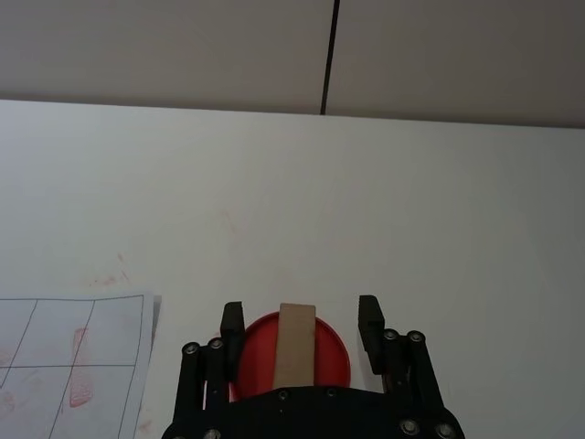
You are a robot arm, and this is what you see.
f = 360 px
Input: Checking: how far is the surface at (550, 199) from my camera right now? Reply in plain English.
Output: Measured from the camera, the surface at (550, 199) is 31 centimeters away.
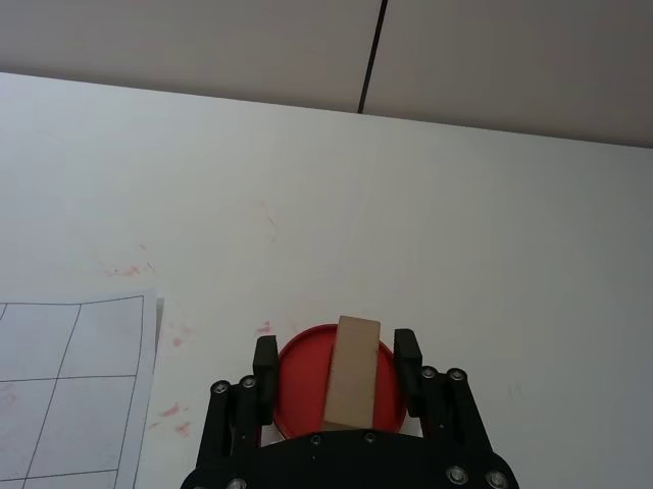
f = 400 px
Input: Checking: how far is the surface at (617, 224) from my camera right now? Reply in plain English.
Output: Measured from the camera, the surface at (617, 224) is 32 centimeters away.
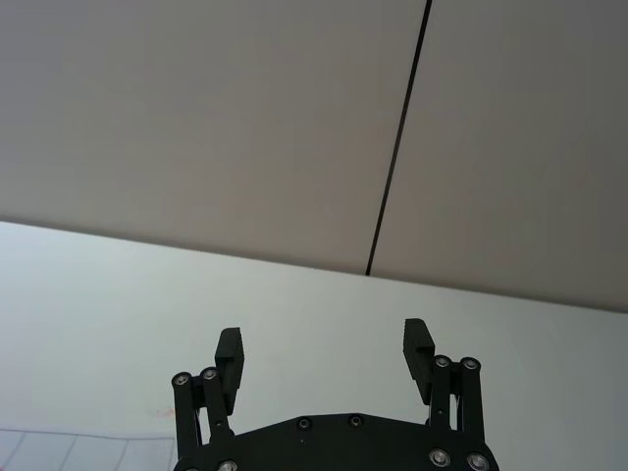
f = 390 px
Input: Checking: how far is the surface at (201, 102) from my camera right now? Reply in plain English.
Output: Measured from the camera, the surface at (201, 102) is 38 centimeters away.
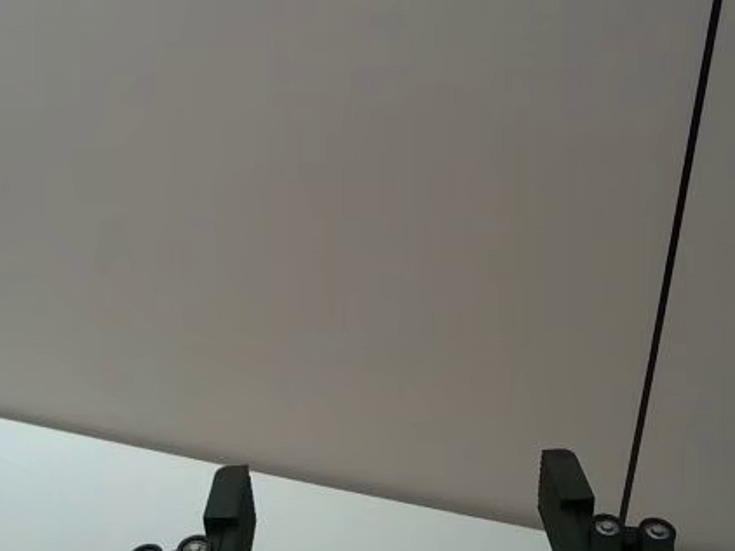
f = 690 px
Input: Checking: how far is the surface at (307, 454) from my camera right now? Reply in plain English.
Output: Measured from the camera, the surface at (307, 454) is 52 centimeters away.
